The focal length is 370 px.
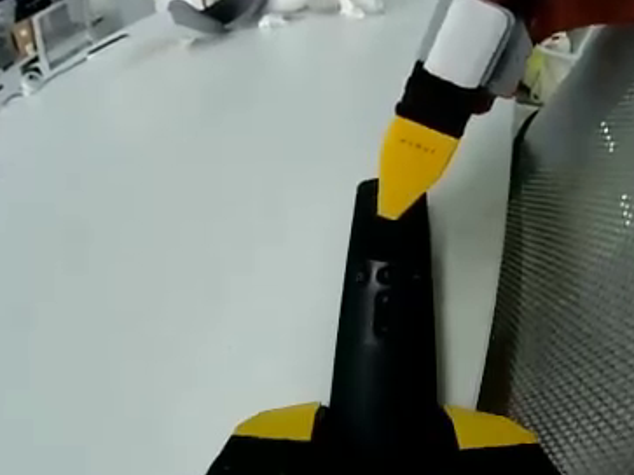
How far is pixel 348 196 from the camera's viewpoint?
0.683 ft

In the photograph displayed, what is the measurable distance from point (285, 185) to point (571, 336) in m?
0.174

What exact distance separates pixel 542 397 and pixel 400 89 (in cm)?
26.2

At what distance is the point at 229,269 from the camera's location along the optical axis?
184 millimetres

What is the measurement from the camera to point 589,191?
136mm

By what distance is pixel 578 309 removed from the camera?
4.74 inches

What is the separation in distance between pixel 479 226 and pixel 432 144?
0.069m

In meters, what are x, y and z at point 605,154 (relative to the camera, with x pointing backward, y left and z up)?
(-0.130, -0.132, 0.039)

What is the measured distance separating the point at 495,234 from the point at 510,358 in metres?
0.063

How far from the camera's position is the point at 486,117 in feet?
0.812

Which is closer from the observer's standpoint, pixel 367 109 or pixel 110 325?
pixel 110 325

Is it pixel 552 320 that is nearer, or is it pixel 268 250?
pixel 552 320

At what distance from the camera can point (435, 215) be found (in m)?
0.186

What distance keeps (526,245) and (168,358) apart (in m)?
0.189

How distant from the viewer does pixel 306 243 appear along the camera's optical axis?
0.188 meters

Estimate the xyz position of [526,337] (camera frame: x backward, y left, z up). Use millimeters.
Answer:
(-145, -94, -48)

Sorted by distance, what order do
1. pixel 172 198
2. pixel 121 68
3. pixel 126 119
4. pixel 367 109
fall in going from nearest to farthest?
1. pixel 172 198
2. pixel 367 109
3. pixel 126 119
4. pixel 121 68

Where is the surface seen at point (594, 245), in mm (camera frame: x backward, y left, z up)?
(-124, -116, -5)

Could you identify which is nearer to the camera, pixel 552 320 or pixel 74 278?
pixel 552 320

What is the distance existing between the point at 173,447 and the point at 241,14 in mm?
611

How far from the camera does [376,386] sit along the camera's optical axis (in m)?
0.113

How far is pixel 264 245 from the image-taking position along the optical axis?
19.2cm

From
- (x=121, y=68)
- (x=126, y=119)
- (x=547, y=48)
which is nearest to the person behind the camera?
(x=126, y=119)
